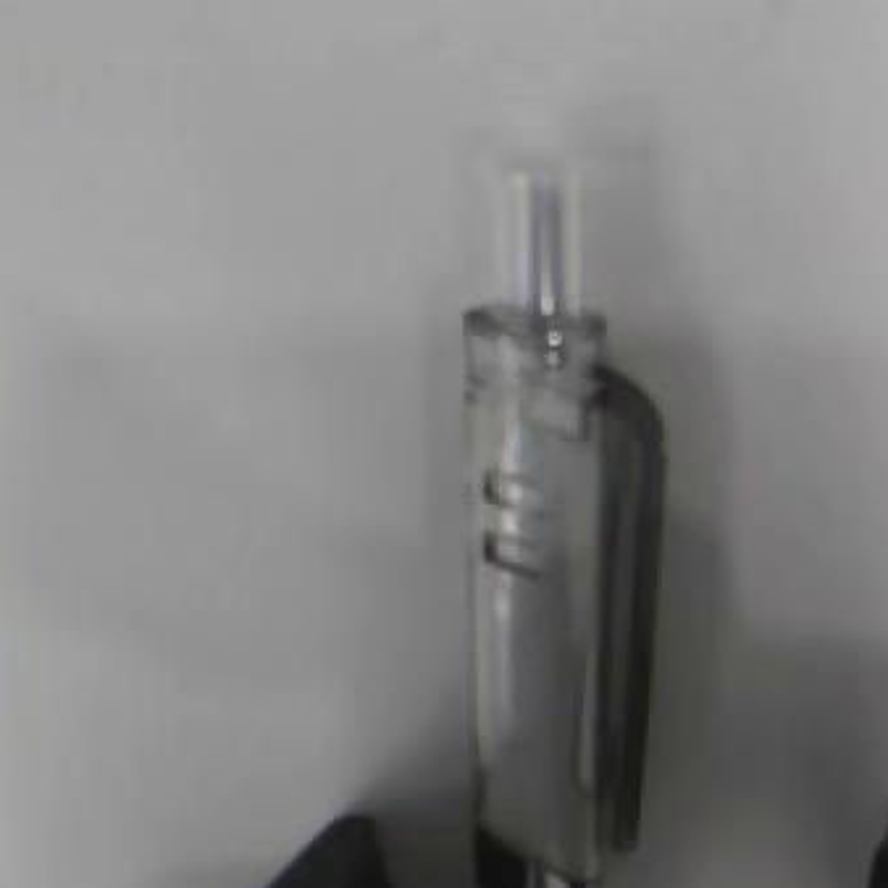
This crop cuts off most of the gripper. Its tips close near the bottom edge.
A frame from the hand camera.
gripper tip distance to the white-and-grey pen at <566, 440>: 0.043 m
